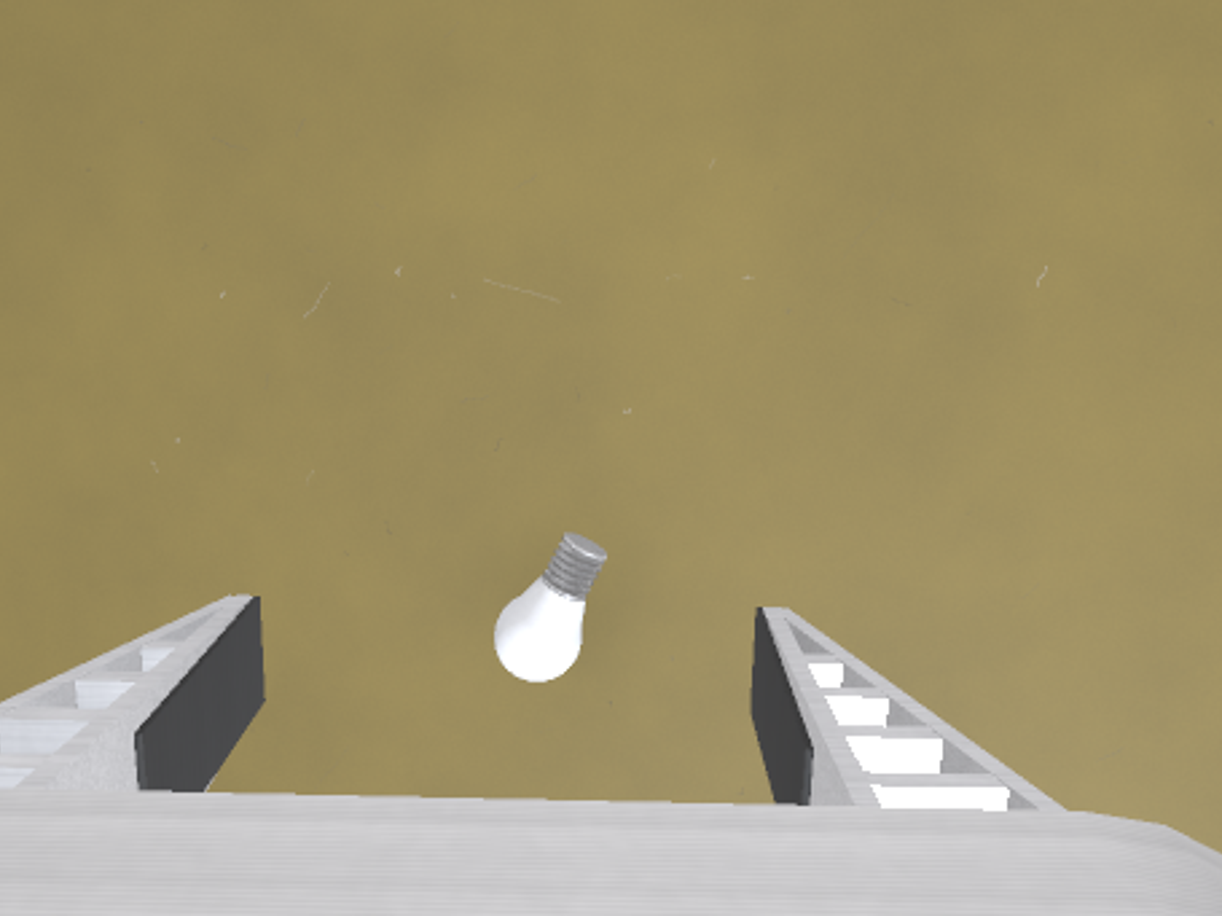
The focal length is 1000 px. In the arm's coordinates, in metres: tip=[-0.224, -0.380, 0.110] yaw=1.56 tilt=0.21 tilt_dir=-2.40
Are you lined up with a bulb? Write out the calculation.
Bulb: at (549, 613)
Where the gripper would land: (641, 490)
Gap right in the picture ≈ -0.018 m
Gap up in the picture ≈ -0.027 m
Picture right, in the arm's axes = (cos(yaw), sin(yaw)) = (cos(1.56), sin(1.56)) = (0.011, 1.000)
Picture up, in the arm's axes = (-sin(yaw), cos(yaw)) = (-1.000, 0.011)
Move = gap right * picture right + gap up * picture up = -0.018 * (0.011, 1.000) + (-0.027) * (-1.000, 0.011) = (0.027, -0.018) m
Target = tip + move = (-0.224, -0.380) + (0.027, -0.018) = (-0.197, -0.398) m
Length of the move = sqrt(0.027^2 + (-0.018)^2) = 0.032 m
Lined up (within 0.02 m)? 0.032 >= 0.02, so no
